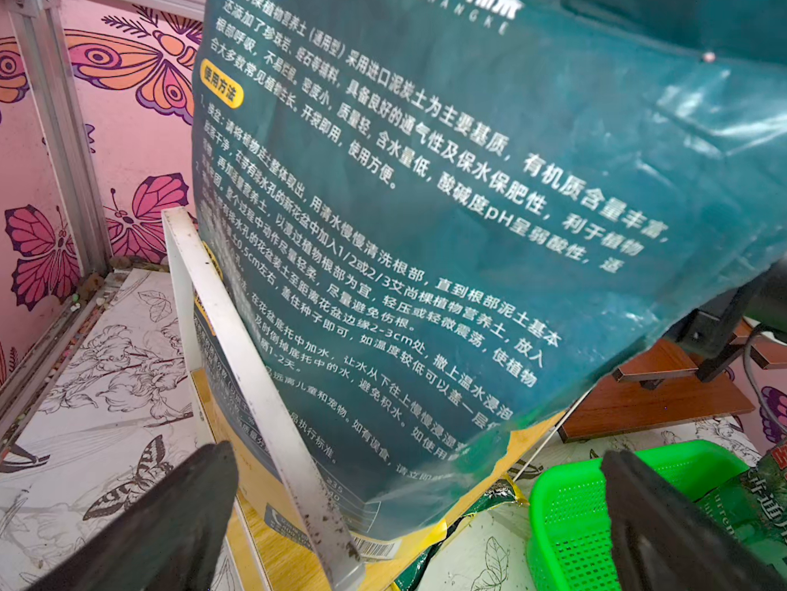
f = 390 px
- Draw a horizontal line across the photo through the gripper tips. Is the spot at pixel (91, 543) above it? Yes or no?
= No
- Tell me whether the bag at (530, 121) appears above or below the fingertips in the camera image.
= Above
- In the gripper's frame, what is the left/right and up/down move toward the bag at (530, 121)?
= 2.7 cm to the right / 7.1 cm up
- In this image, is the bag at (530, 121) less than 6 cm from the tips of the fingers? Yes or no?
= No
